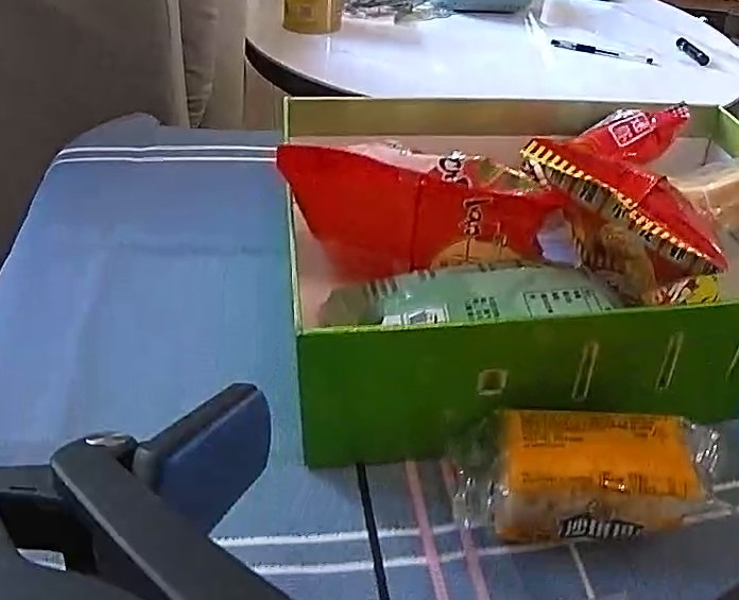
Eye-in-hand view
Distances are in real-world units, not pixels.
**how far pixel 85,407 from pixel 388,525
Round it.**
5 inches

**is pixel 497,530 behind pixel 46,21 depth-wise
Answer yes or no.**
No

**how far away is pixel 280,33 from the camera in this shot
Round it.**
41 inches

**Which one is more in the foreground, pixel 85,407 or pixel 370,79?**
Pixel 85,407

**Which object has the greater depth, pixel 388,525 or pixel 195,196?**
Pixel 195,196

**In three-dimensional space, how far apart are pixel 195,196 and pixel 46,21? Round it.**
8 inches

**What's the spatial distance between pixel 370,79 and pixel 280,33? Round it.**
8 inches

